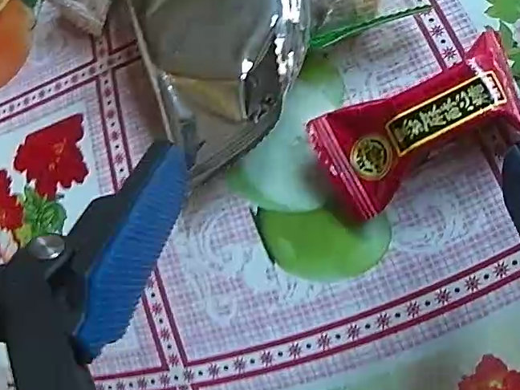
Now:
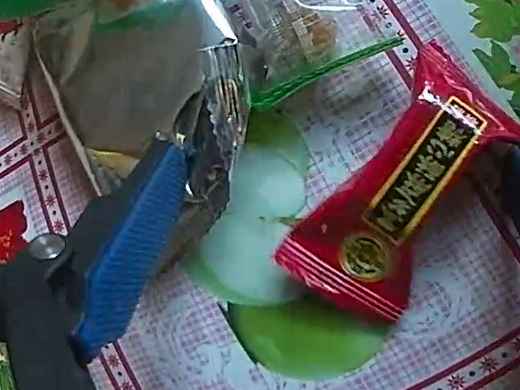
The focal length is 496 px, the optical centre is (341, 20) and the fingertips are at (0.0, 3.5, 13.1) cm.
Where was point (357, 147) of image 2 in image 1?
[384, 89]
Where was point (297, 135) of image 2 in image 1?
[337, 75]
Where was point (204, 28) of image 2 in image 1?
out of view
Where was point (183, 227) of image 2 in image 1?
[233, 144]
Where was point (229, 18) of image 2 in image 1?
out of view
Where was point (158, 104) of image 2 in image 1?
[231, 39]
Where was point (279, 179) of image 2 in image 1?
[317, 108]
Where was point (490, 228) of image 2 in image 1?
[485, 167]
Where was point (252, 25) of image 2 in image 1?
out of view
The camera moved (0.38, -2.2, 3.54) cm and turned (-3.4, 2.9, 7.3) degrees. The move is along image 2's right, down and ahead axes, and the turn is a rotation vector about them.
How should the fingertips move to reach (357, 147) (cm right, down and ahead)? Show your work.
In image 1: (384, 89)
Lens distortion: small
With the camera's turn undone = (384, 89) rotated by (3.4, -2.9, -7.3) degrees = (365, 55)
Disparity in y = 55 - 147 = -92 px
Pixels from centre = 55 - 20 = 35 px
Depth = (focal length * move down - pixels from centre * move ahead) / disparity = (496 * (-2.2) - 35 * 3.54) / (-92) = (-1091.2 - 123.9) / (-92) = -1215.1 / (-92) = 13.2 cm
Right of the camera = (x - centre x) * depth / focal length = (357 - 341) * 13.2 / 496 = 0.4 cm
Down from the camera = (y - centre y) * depth / focal length = (147 - 20) * 13.2 / 496 = 3.4 cm
From the fingertips = (right, down, depth) - fingertips = (0.4, 3.4, 13.2) - (0.0, 3.5, 13.1) = (0.4, -0.1, 0.1) cm
Between the fingers? yes
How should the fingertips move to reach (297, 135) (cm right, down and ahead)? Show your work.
In image 1: (337, 75)
Lens distortion: small
With the camera's turn undone = (337, 75) rotated by (3.4, -2.9, -7.3) degrees = (317, 47)
Disparity in y = 47 - 135 = -88 px
Pixels from centre = 47 - 20 = 27 px
Depth = (focal length * move down - pixels from centre * move ahead) / disparity = (496 * (-2.2) - 27 * 3.54) / (-88) = (-1091.2 - 95.58) / (-88) = -1186.78 / (-88) = 13.5 cm
Right of the camera = (x - centre x) * depth / focal length = (297 - 341) * 13.5 / 496 = -1.2 cm
Down from the camera = (y - centre y) * depth / focal length = (135 - 20) * 13.5 / 496 = 3.1 cm
From the fingertips = (right, down, depth) - fingertips = (-1.2, 3.1, 13.5) - (0.0, 3.5, 13.1) = (-1.2, -0.4, 0.4) cm
Between the fingers? maybe
